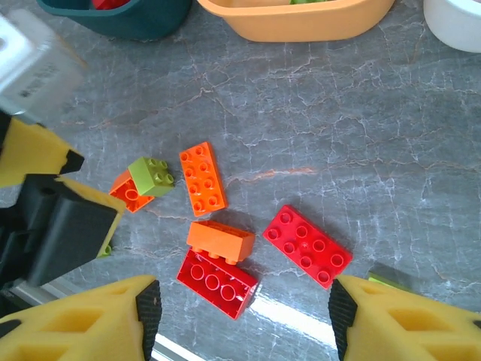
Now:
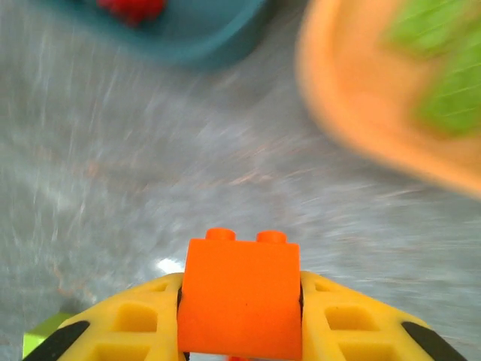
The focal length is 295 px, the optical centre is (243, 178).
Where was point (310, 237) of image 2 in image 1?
[247, 119]
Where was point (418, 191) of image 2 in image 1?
[312, 62]
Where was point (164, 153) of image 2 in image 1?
[147, 96]
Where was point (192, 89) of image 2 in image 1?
[158, 51]
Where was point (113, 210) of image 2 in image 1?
[121, 145]
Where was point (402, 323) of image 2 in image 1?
on the gripper
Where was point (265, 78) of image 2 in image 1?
[200, 28]
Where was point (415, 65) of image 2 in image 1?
out of view
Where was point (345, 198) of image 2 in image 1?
[264, 84]
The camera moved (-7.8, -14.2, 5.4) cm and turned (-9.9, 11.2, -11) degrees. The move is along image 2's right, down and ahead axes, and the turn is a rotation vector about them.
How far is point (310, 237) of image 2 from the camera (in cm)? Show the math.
In image 1: (247, 119)
Lens distortion: small
Corrected for the turn = (247, 119) rotated by (9.9, -11.2, 11) degrees = (205, 59)
Parallax in y = 59 - 237 = -178 px
Pixels from centre = 59 - 178 = -119 px
Depth = (focal length * move down - pixels from centre * move ahead) / parallax = (295 * (-14.2) - (-119) * 5.4) / (-178) = (-4189 - (-642.6)) / (-178) = -3546.4 / (-178) = 19.9 cm
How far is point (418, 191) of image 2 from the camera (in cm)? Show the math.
In image 1: (312, 62)
Lens distortion: small
Corrected for the turn = (312, 62) rotated by (9.9, -11.2, 11) degrees = (283, 15)
Parallax in y = 15 - 191 = -176 px
Pixels from centre = 15 - 178 = -163 px
Depth = (focal length * move down - pixels from centre * move ahead) / parallax = (295 * (-14.2) - (-163) * 5.4) / (-176) = (-4189 - (-880.2)) / (-176) = -3308.8 / (-176) = 18.8 cm
